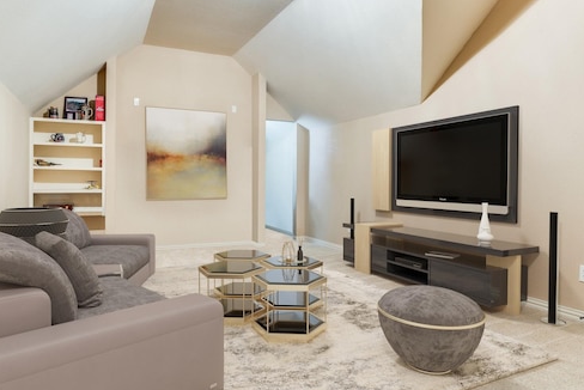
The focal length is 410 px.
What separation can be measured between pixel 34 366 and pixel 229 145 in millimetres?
5455

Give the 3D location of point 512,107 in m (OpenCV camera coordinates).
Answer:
(1.95, -0.78, 3.63)

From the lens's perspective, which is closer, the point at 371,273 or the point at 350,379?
the point at 350,379

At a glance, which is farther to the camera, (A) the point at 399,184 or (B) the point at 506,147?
(A) the point at 399,184

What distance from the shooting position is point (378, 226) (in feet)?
15.9

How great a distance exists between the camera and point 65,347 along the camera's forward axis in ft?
4.83

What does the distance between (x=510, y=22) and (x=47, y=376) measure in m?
4.18

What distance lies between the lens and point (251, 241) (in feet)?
22.5

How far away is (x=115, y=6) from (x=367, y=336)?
353 centimetres

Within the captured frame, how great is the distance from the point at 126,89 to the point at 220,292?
3.96 metres

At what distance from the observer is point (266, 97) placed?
6.92 metres

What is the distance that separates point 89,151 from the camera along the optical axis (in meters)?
5.63

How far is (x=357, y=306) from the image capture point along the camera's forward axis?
3.46 meters

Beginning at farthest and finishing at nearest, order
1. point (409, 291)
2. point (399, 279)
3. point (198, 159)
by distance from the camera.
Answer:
point (198, 159) > point (399, 279) > point (409, 291)

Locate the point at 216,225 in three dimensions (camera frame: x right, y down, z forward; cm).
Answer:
(-124, 49, 661)

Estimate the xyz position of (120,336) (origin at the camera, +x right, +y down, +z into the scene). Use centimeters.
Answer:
(-68, 56, 162)

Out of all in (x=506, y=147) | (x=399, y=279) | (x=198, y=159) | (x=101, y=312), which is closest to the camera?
(x=101, y=312)

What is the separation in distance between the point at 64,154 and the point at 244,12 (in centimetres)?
310

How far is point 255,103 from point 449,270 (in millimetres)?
4188

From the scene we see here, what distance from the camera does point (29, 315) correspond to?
5.14 ft

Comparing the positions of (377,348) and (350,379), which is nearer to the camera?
(350,379)

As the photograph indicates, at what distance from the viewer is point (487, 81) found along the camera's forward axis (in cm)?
388

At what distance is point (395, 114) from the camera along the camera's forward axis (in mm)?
5115
